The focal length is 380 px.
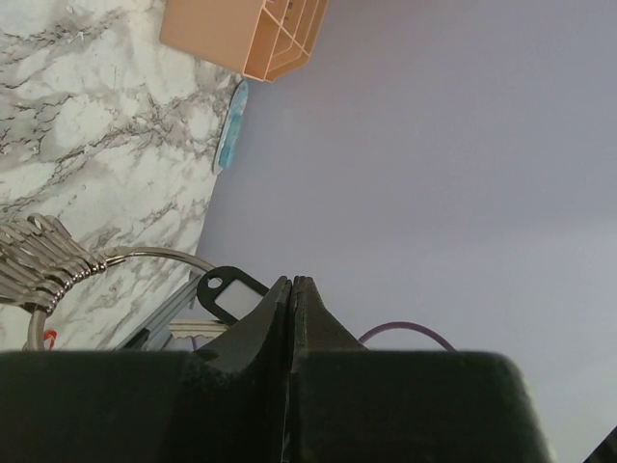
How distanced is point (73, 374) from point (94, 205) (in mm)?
385

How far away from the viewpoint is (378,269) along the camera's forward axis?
75.8 cm

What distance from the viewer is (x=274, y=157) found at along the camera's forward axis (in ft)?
2.371

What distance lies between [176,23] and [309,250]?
0.488m

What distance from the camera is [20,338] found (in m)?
0.331

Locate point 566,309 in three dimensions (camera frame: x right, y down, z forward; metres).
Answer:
(0.494, 0.141, 0.727)

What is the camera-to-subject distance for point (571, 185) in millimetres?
659

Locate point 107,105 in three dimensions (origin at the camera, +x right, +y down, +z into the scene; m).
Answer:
(-0.178, -0.114, 0.326)

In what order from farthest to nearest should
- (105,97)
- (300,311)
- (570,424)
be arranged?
(570,424)
(105,97)
(300,311)

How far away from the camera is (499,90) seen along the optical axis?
0.634 meters

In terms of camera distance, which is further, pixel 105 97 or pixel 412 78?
pixel 412 78

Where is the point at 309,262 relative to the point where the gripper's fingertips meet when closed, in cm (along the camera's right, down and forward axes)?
(0.3, 3.5, 62.6)

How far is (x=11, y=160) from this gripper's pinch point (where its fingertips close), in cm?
23.2

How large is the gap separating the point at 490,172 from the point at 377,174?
20.0 centimetres

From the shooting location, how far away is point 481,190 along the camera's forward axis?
0.685m

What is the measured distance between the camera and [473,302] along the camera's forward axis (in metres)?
0.749

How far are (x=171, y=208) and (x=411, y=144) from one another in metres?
0.425

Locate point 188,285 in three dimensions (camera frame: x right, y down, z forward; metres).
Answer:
(-0.254, 0.101, 0.776)

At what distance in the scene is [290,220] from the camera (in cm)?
75.4

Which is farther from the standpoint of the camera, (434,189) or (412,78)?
(434,189)

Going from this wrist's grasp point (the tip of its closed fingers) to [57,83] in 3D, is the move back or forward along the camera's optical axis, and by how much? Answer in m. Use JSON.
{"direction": "forward", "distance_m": 0.116}

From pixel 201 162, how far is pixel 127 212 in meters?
0.192

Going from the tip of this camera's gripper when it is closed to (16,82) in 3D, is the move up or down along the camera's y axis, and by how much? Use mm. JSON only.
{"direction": "up", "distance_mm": 115}

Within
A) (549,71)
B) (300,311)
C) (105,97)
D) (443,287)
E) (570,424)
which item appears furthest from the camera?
(570,424)

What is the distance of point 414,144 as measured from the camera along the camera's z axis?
2.230 feet

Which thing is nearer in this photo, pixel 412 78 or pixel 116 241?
pixel 116 241

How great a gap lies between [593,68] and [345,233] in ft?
1.615
